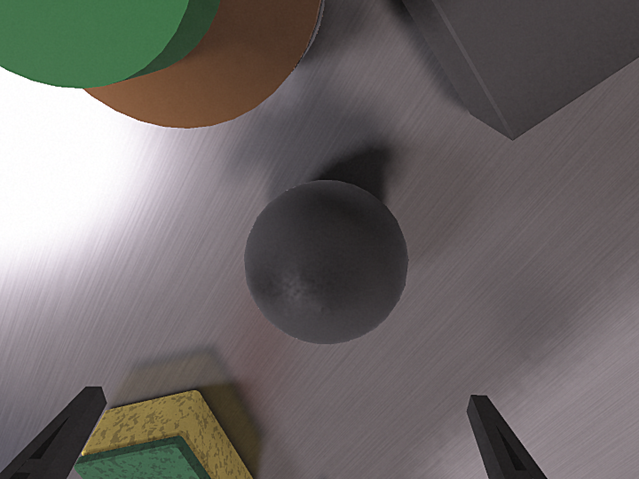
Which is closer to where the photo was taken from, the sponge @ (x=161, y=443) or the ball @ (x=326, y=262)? ball
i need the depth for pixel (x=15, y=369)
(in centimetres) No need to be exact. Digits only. 21
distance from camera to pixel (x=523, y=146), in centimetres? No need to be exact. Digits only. 16
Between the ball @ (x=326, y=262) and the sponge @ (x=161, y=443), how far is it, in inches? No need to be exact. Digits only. 5
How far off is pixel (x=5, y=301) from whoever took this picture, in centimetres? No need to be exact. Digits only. 19
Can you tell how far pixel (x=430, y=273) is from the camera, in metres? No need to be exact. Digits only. 0.18
